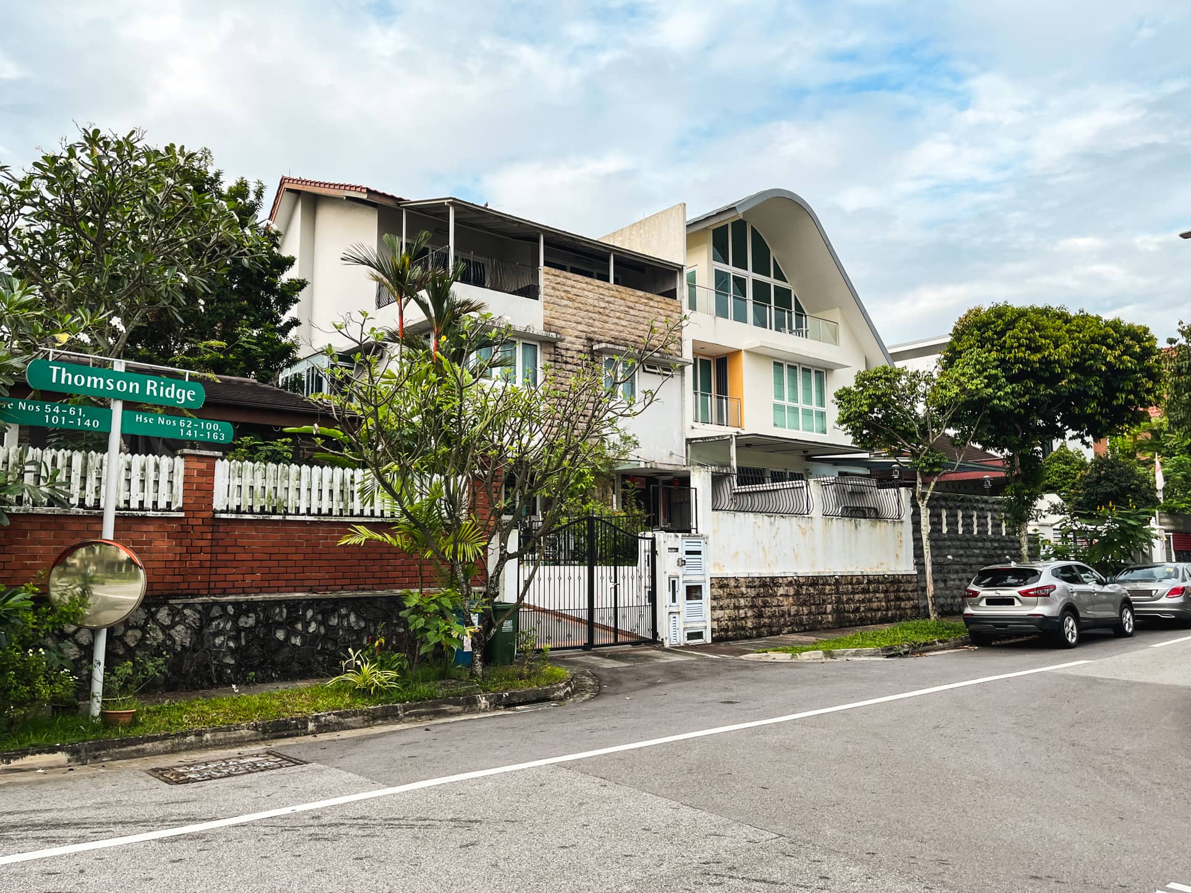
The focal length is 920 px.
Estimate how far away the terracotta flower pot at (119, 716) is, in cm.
810.9
